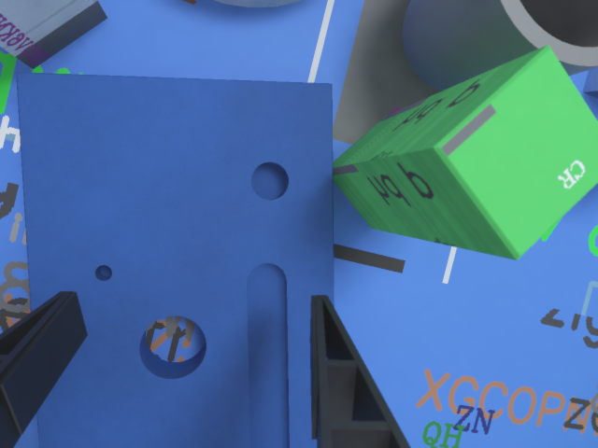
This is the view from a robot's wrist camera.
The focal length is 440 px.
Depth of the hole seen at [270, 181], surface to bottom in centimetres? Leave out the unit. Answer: 0.7
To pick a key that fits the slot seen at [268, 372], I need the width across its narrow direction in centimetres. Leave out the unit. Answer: 1.4
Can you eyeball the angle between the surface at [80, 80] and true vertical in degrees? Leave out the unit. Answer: 89
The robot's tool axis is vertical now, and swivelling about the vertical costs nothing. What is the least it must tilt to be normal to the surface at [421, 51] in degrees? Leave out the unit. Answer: 80
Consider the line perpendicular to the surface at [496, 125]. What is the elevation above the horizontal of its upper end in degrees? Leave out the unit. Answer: 90
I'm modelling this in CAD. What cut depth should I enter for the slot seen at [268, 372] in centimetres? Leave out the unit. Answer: 0.4
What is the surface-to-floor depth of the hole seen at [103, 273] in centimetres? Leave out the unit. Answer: 0.7
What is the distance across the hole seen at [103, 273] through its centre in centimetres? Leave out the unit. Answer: 0.5
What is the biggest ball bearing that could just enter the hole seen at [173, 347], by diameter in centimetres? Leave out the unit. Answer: 2.1
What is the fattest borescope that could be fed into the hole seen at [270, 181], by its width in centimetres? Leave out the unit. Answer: 1.2
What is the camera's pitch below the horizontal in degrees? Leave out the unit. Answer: 78
